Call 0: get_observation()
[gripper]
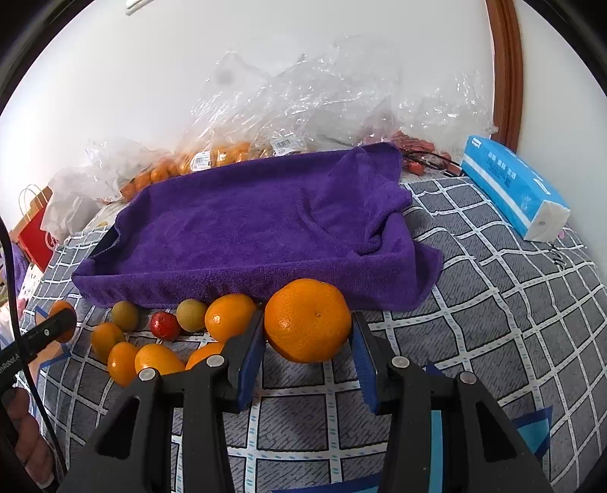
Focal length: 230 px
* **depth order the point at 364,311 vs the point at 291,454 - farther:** the point at 364,311
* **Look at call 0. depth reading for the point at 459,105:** 0.282m
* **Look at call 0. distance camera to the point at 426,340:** 0.128m
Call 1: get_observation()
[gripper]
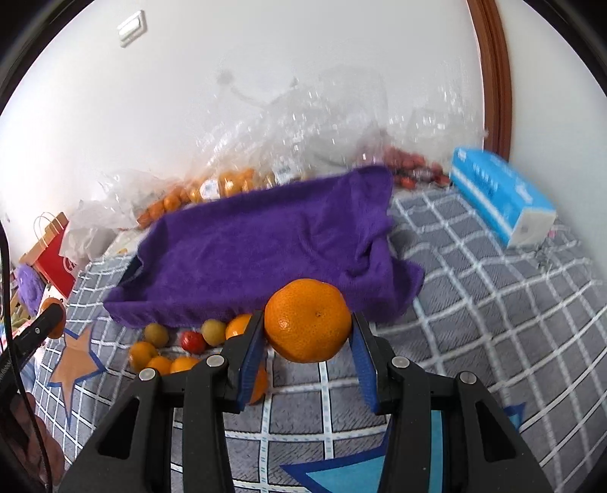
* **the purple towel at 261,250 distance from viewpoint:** 0.276m
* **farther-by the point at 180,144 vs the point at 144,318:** 0.246m
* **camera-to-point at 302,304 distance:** 0.106m
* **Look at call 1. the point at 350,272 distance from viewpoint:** 0.220m
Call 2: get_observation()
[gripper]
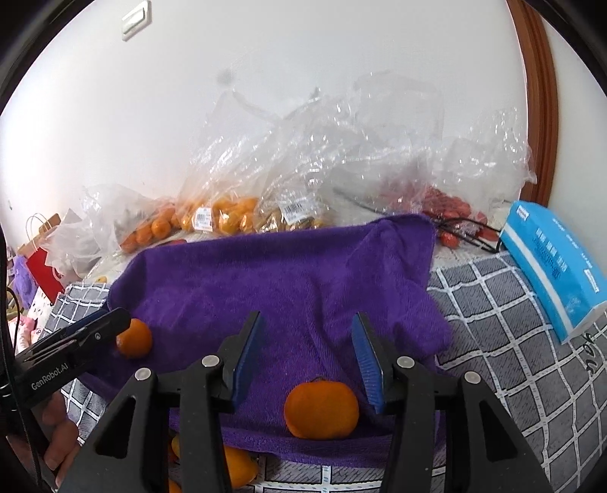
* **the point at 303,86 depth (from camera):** 0.305m
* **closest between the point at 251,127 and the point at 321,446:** the point at 321,446
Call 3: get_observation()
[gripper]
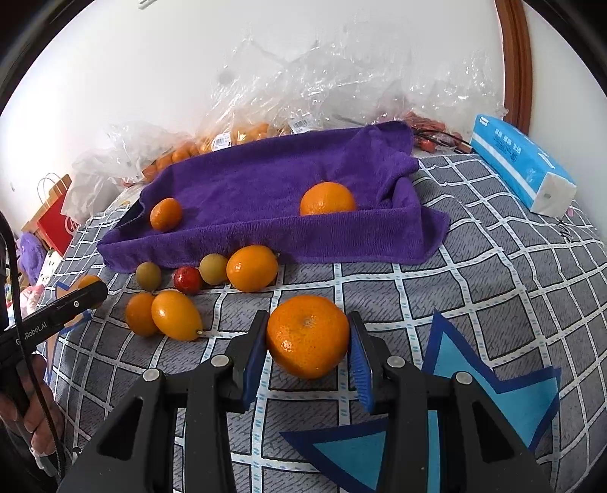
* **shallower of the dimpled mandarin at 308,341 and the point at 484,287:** the dimpled mandarin at 308,341
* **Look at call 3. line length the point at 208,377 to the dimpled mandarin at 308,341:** 0.045m
